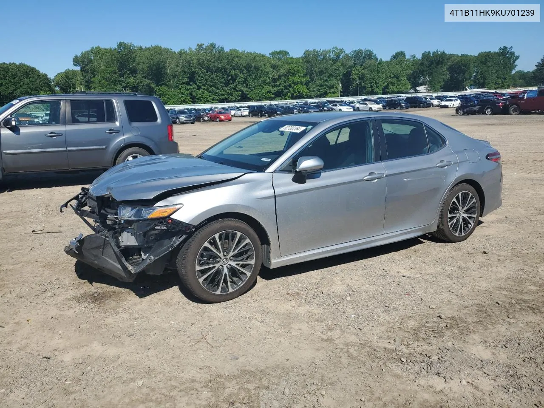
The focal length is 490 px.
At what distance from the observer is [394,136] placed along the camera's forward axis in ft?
18.1

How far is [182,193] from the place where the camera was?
4.28m

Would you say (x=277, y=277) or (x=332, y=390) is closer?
(x=332, y=390)

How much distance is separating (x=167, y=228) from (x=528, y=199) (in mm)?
6804

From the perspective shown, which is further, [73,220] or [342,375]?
[73,220]

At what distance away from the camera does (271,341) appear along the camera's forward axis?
380 cm

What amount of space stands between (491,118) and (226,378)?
35757 millimetres

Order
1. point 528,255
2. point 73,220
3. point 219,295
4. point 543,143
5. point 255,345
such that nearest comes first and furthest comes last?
point 255,345 < point 219,295 < point 528,255 < point 73,220 < point 543,143

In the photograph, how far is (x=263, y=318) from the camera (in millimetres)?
4188

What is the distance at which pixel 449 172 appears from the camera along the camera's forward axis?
575cm

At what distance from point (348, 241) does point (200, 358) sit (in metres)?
2.14

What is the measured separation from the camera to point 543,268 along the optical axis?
206 inches

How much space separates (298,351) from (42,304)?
7.95 feet

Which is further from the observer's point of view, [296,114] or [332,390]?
[296,114]

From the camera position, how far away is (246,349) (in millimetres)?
3662

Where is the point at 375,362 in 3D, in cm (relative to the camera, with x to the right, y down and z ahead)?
(73, 112, 346)

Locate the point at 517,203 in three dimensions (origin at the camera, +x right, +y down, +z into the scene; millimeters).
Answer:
(4073, -11, 8164)

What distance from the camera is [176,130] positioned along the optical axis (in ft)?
117

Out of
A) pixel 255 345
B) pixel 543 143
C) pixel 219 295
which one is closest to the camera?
pixel 255 345

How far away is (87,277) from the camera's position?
5.11 metres

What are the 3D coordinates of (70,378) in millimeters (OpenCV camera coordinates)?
(-1351, 1171, 3301)

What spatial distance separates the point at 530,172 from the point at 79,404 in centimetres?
1066

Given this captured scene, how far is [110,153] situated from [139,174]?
5586 millimetres
